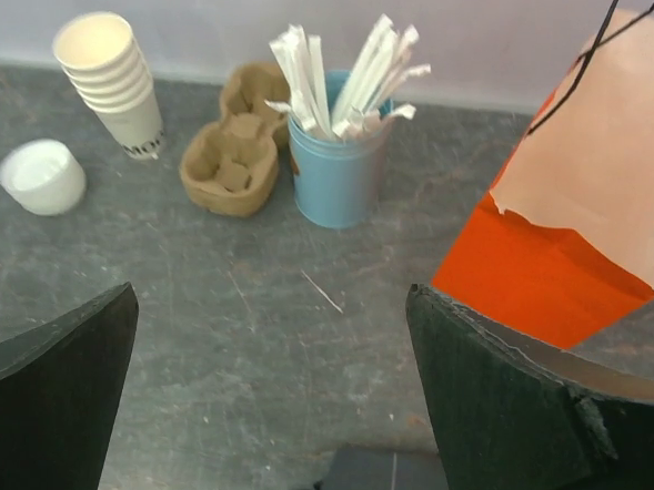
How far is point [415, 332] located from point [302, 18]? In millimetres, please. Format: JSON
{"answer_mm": 602}
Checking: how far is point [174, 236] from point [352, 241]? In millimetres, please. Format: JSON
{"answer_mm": 223}
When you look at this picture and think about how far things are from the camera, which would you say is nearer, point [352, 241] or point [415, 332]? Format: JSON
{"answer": "point [415, 332]"}
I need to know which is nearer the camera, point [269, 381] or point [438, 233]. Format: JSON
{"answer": "point [269, 381]"}
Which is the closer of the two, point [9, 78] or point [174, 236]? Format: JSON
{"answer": "point [174, 236]"}
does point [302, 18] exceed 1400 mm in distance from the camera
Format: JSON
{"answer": false}
